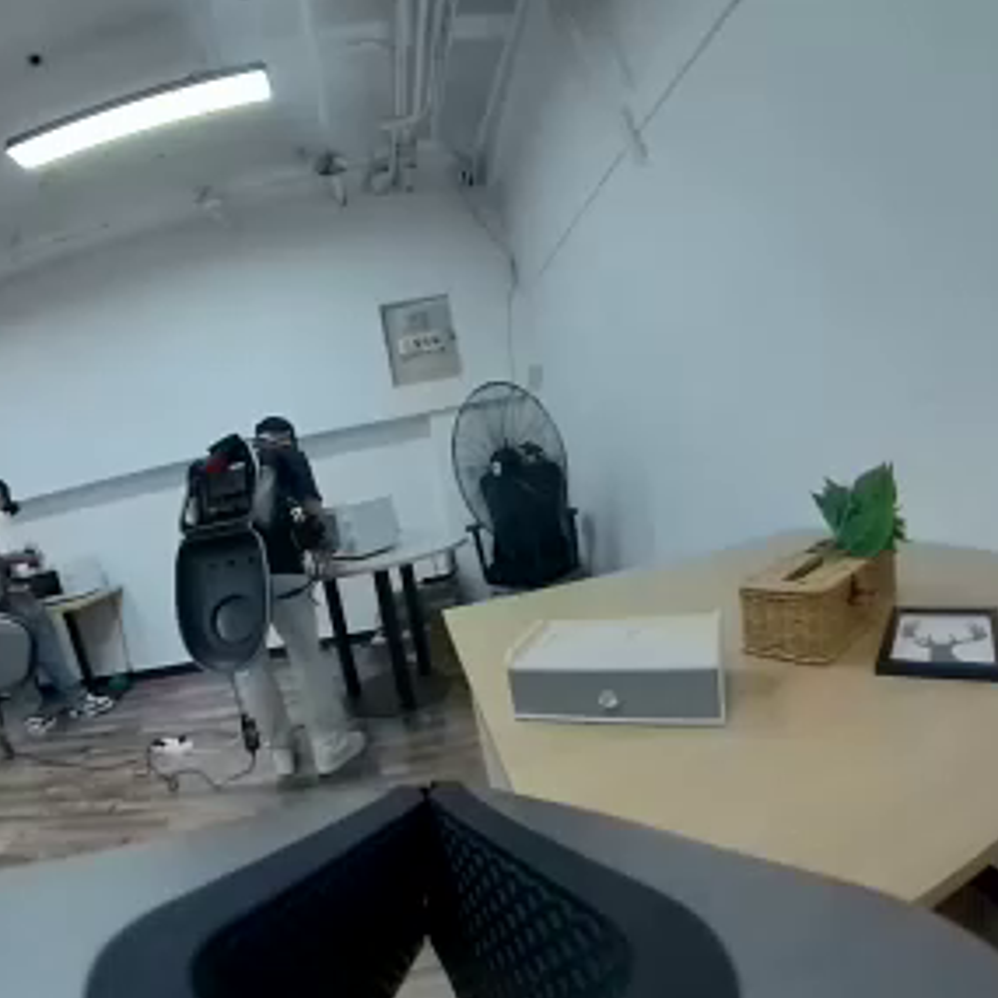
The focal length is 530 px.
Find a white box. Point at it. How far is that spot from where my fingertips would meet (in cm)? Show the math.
Where the fingertips would meet: at (401, 781), depth ≈ 10.7 cm
White box: at (621, 670), depth ≈ 54.4 cm
Ahead = object depth - fingertip depth = 54.4 - 10.7 = 43.7 cm
Right of the fingertips ≈ 21.0 cm
Down from the fingertips ≈ 9.6 cm
Total distance = √(ahead² + right² + down²) = √(43.7² + 21.0² + 9.6²) = 49.4 cm
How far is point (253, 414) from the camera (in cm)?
329.8
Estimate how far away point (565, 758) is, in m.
0.52
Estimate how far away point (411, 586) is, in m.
2.74
